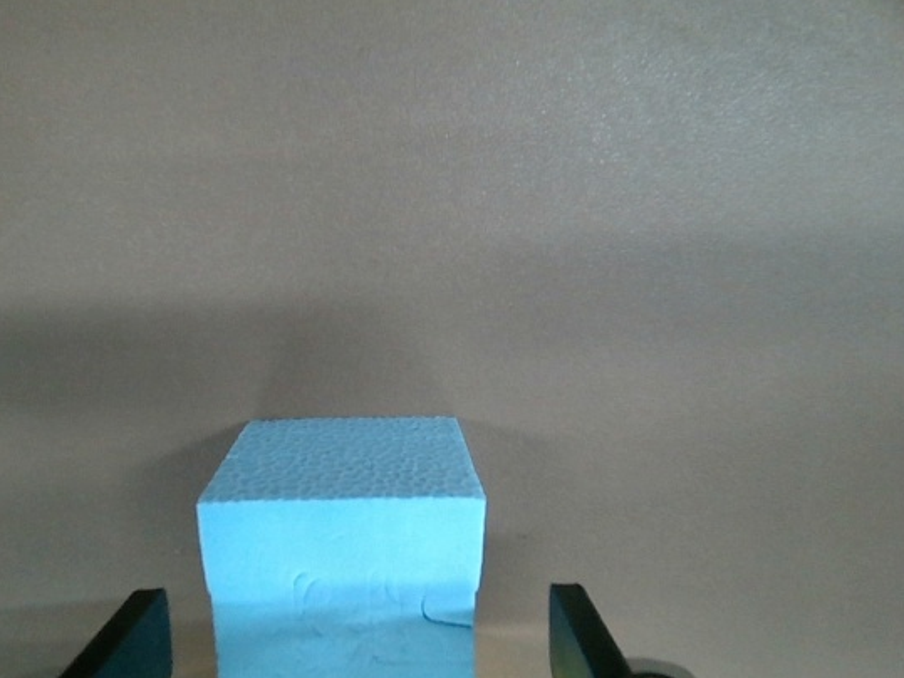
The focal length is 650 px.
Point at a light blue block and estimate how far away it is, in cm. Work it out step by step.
Pixel: (341, 526)
Endpoints: (208, 587), (478, 581)
Apparent size = sqrt((478 - 208)^2 + (587 - 581)^2) = 270 px
Real size: about 5.5 cm
Distance = focal length * real size / apparent size = 650 * 5.5 / 270 = 13.2 cm
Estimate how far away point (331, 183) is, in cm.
17.6
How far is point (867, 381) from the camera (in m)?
0.19
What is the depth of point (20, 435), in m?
0.19
